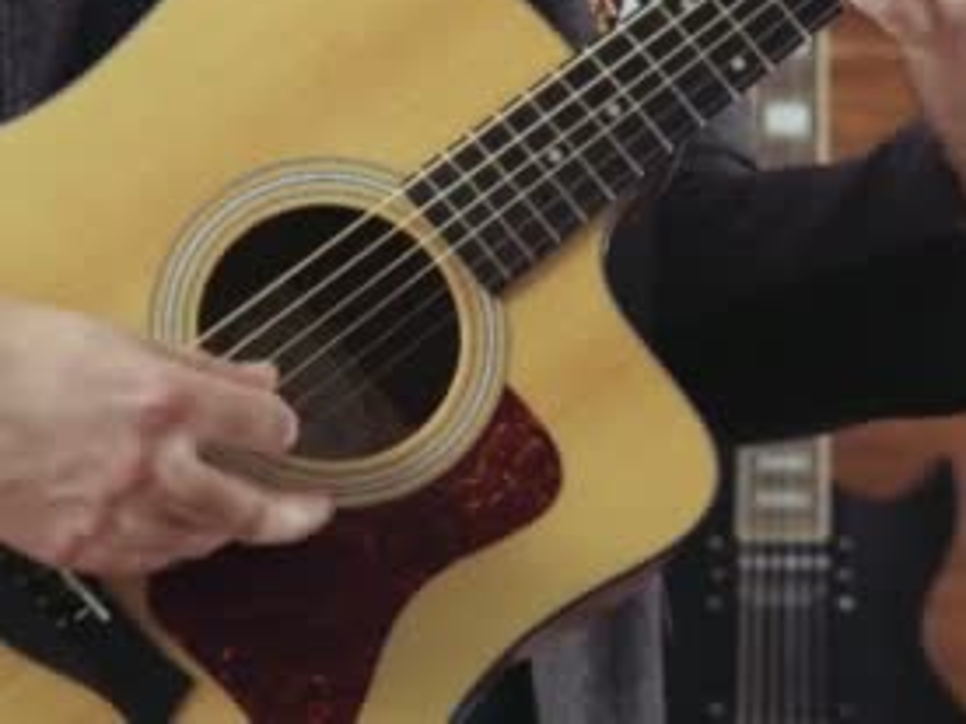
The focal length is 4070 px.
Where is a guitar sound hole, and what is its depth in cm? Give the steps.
Pixel: (337, 327)
Endpoints: (243, 236), (432, 414)
Size in the image = sqrt((432 - 243)^2 + (414 - 236)^2) = 260 px
Actual size ≈ 10.1 cm
Distance from the camera = focal length * actual size / size in the image = 4070 * 10.1 / 260 = 158.1 cm
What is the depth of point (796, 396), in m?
1.731
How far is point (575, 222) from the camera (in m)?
1.584
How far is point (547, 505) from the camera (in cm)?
155.3
